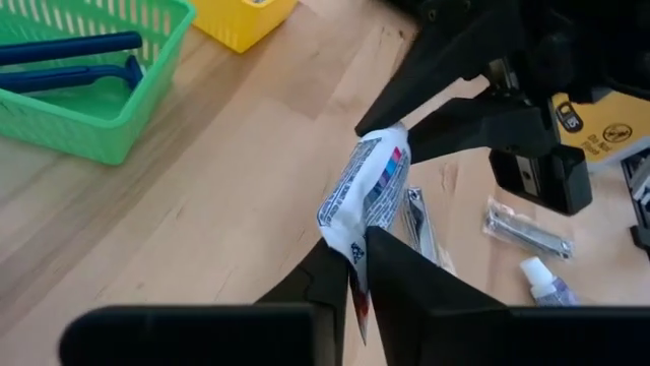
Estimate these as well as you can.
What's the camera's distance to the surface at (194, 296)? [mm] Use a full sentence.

The distance between the lens and the surface at (194, 296) is 179 millimeters.

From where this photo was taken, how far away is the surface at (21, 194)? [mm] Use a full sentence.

The range from the camera to the surface at (21, 194) is 174 millimeters.

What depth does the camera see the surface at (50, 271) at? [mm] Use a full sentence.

The surface at (50, 271) appears at a camera distance of 161 millimeters.

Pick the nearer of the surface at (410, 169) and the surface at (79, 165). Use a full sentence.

Between the surface at (79, 165) and the surface at (410, 169), the nearer to the camera turns out to be the surface at (79, 165).

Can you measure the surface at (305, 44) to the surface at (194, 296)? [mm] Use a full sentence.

The surface at (305, 44) and the surface at (194, 296) sit about 254 millimeters from each other.

